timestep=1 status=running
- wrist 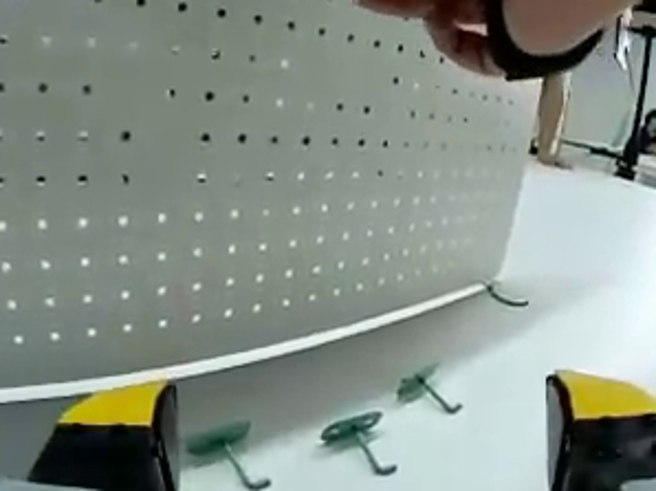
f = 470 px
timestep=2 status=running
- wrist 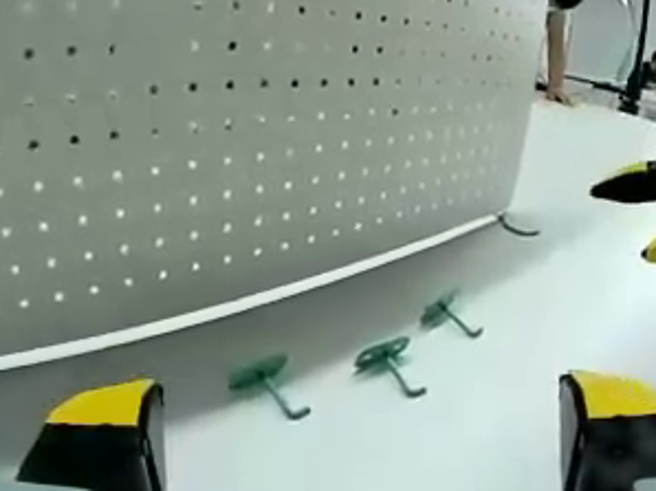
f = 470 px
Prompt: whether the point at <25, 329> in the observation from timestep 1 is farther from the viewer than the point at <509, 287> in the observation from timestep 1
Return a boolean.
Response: False

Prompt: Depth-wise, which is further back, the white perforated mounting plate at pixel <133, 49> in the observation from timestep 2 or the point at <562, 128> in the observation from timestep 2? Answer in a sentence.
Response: The farther one is the point at <562, 128> in the observation from timestep 2.

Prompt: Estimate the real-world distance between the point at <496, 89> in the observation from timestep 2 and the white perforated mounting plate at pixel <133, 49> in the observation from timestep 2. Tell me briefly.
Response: Around 14.8 in.

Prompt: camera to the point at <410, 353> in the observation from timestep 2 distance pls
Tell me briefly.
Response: Roughly 13.5 in.

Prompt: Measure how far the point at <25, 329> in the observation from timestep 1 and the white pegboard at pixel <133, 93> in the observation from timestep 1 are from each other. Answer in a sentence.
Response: They're about 6.5 in apart.

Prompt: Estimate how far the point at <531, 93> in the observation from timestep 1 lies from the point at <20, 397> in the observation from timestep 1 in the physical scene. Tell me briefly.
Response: Best guess: 22.5 in.

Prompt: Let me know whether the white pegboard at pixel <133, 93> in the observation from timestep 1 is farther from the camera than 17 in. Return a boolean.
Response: False

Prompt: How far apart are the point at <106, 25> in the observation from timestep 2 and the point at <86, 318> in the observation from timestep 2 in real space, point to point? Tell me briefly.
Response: approx 7.6 in

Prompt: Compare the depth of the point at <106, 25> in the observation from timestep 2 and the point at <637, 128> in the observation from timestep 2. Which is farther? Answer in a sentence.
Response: The more distant is the point at <637, 128> in the observation from timestep 2.

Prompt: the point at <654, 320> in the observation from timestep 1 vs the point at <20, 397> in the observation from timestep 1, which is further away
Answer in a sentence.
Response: The more distant is the point at <654, 320> in the observation from timestep 1.

